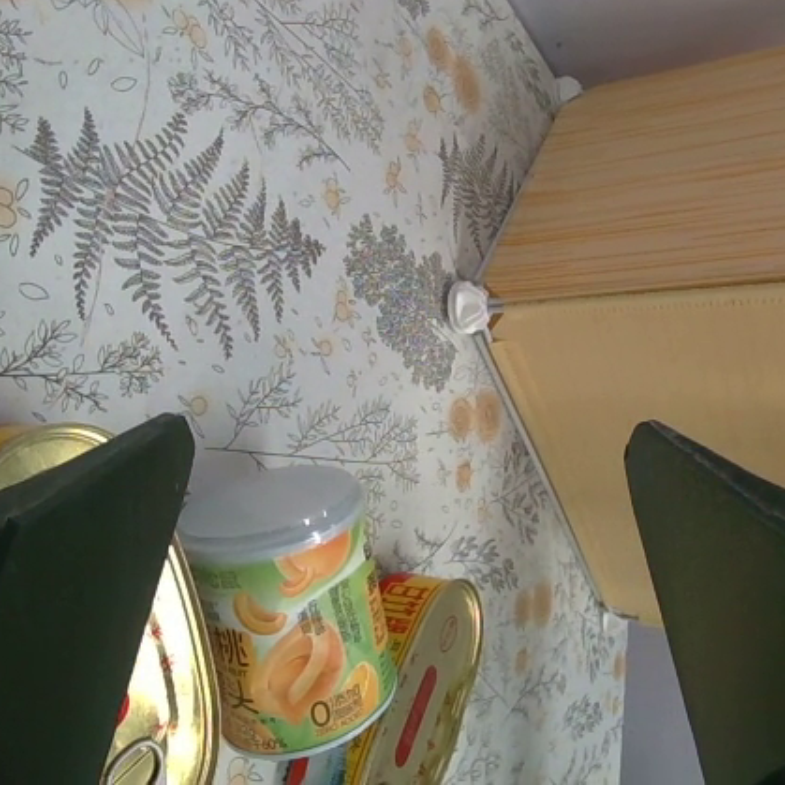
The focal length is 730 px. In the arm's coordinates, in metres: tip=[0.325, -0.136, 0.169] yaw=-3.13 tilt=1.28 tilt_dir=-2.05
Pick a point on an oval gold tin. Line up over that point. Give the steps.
Oval gold tin: at (171, 709)
Where the gripper would land: (60, 434)
Error right in the image ≈ 0.047 m
Error up in the image ≈ -0.090 m
Image right, in the arm's axes = (cos(yaw), sin(yaw)) = (cos(-3.13), sin(-3.13)) = (-1.000, -0.012)
Image up, in the arm's axes = (-sin(yaw), cos(yaw)) = (0.012, -1.000)
Move = error right × image right + error up × image up = 0.047 × (-1.000, -0.012) + (-0.090) × (0.012, -1.000) = (-0.048, 0.089) m
Goal = tip + move = (0.325, -0.136) + (-0.048, 0.089) = (0.277, -0.047) m
Distance to move = √((-0.048)² + 0.089²) = 0.101 m
Lined up already (within 0.02 m)? 0.101 ≥ 0.02, so no
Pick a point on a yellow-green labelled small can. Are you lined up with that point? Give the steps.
Yellow-green labelled small can: at (274, 542)
Where the gripper would land: (60, 434)
Error right in the image ≈ 0.068 m
Error up in the image ≈ -0.036 m
Image right, in the arm's axes = (cos(yaw), sin(yaw)) = (cos(-3.13), sin(-3.13)) = (-1.000, -0.012)
Image up, in the arm's axes = (-sin(yaw), cos(yaw)) = (0.012, -1.000)
Move = error right × image right + error up × image up = 0.068 × (-1.000, -0.012) + (-0.036) × (0.012, -1.000) = (-0.068, 0.035) m
Goal = tip + move = (0.325, -0.136) + (-0.068, 0.035) = (0.257, -0.101) m
Distance to move = √((-0.068)² + 0.035²) = 0.076 m
Lined up (within 0.02 m)? 0.076 ≥ 0.02, so no
